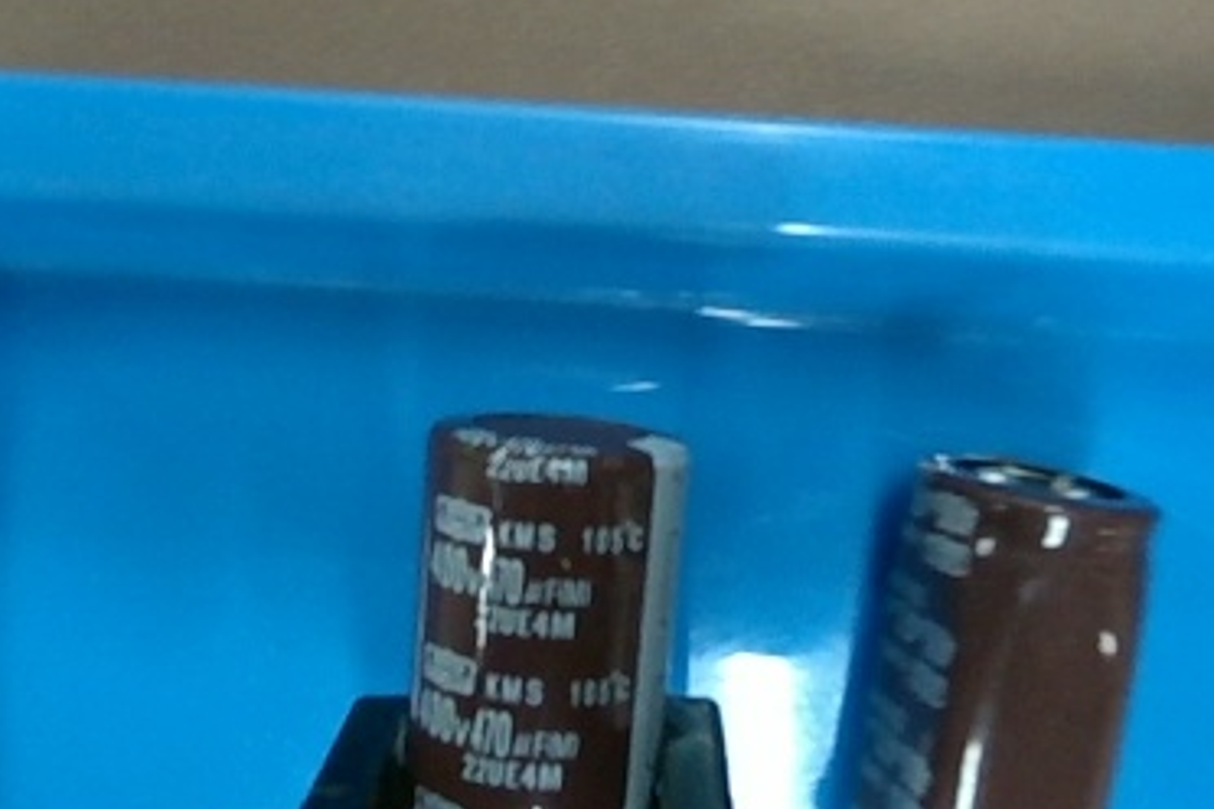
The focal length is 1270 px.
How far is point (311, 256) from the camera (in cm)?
15.7
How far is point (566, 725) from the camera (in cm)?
13.3
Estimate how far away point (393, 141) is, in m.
0.140
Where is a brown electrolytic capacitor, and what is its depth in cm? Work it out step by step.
Pixel: (540, 641)
Edge pixels: (420, 636), (671, 656)
Apparent size = √((671 − 420)² + (656 − 636)²) = 252 px
Real size ≈ 2.8 cm
Depth = focal length × real size / apparent size = 1270 × 2.8 / 252 = 14.1 cm
